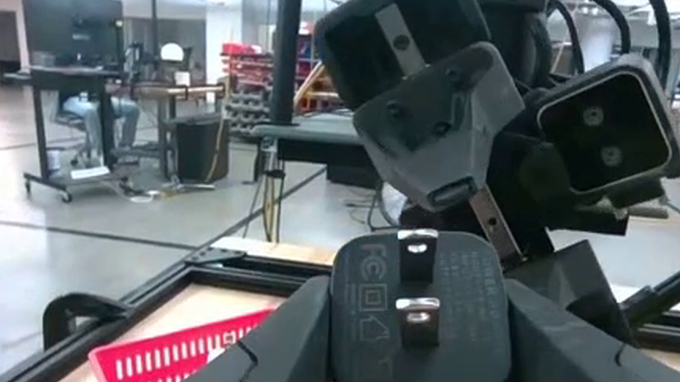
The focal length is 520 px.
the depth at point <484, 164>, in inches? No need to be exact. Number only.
7
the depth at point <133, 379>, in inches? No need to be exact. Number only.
15
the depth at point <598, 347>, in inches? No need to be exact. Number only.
3
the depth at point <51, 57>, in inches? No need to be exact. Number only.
143
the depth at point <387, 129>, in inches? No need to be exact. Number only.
7
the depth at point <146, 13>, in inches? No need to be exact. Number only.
184
